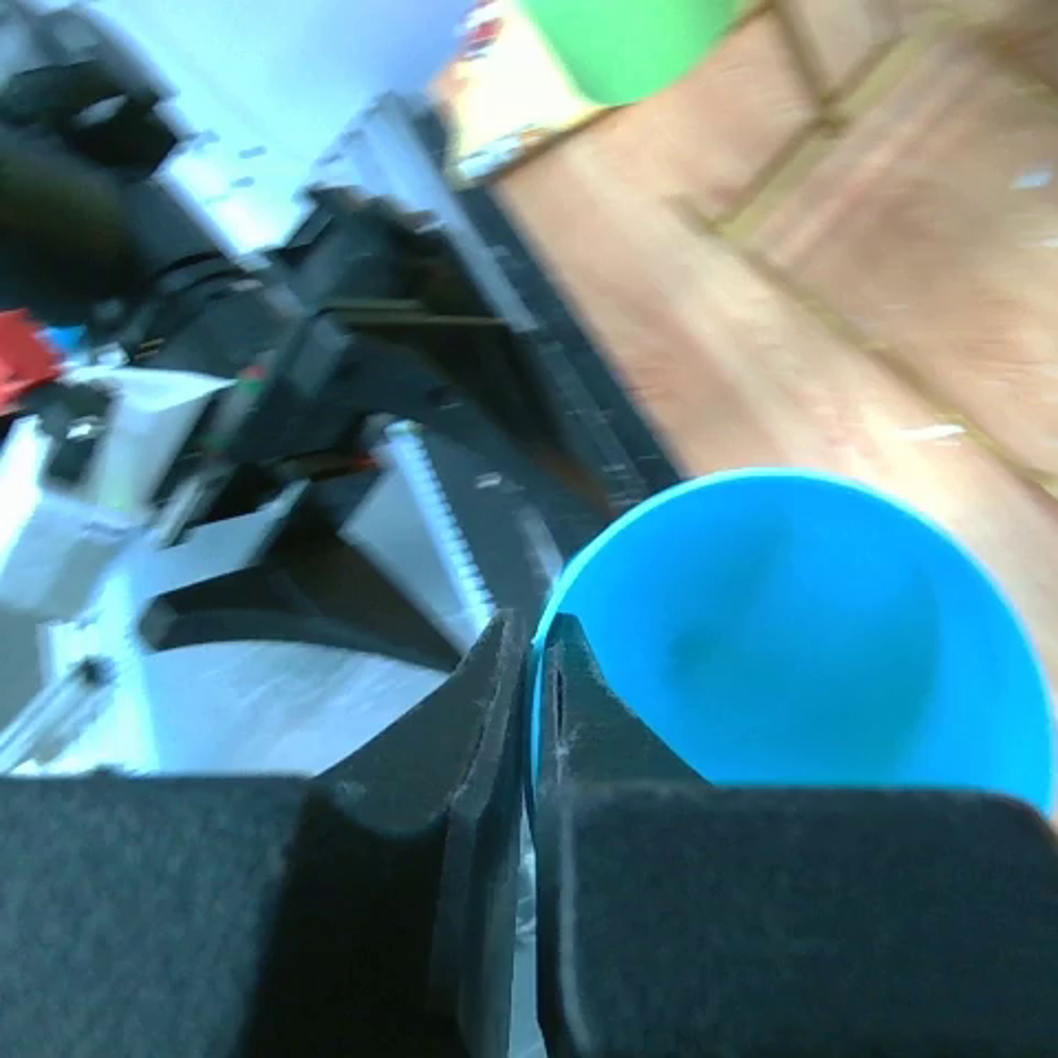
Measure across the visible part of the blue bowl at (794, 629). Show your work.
Real span ≈ 7.5 cm
Edges: (546, 613), (1032, 651)
Span in pixels = √((1032 - 546)² + (651 - 613)²) = 487 px
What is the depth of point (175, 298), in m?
0.277
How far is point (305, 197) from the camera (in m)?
0.495
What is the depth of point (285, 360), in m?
0.231
